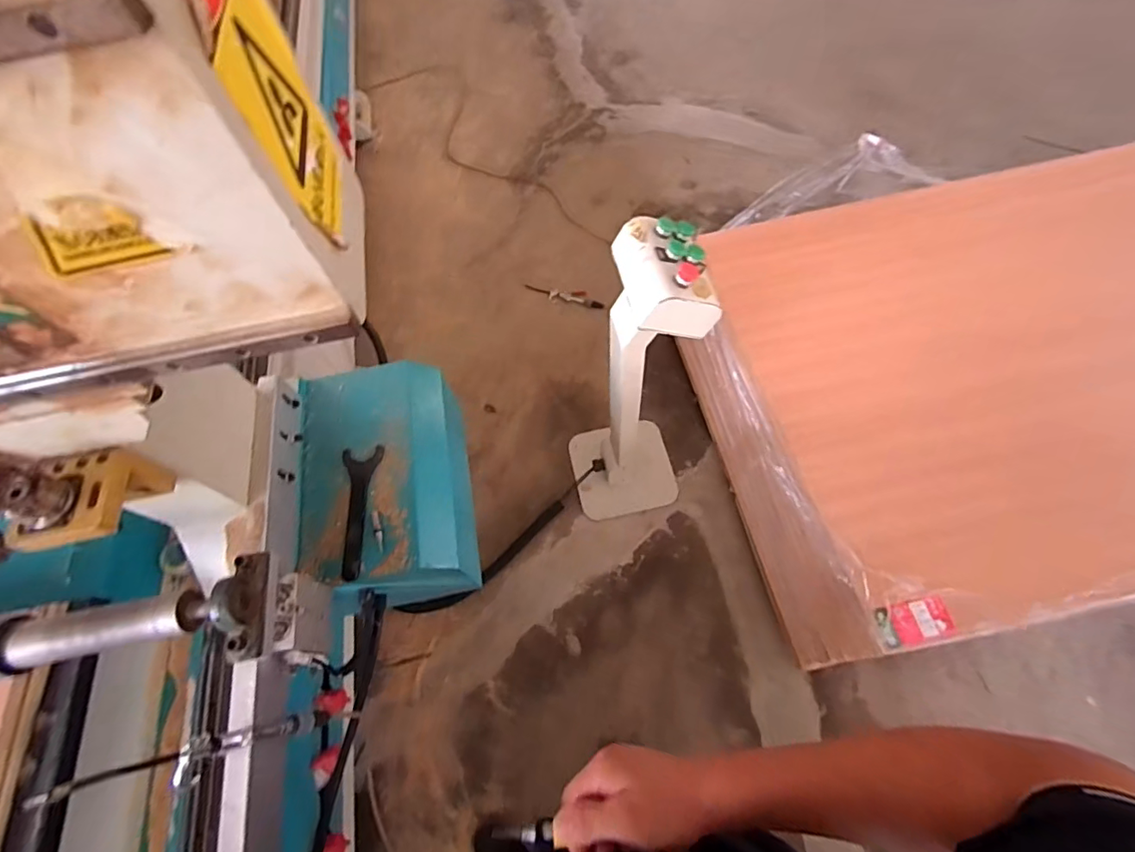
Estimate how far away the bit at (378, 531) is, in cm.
87.2
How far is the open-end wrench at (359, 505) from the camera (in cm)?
89.1
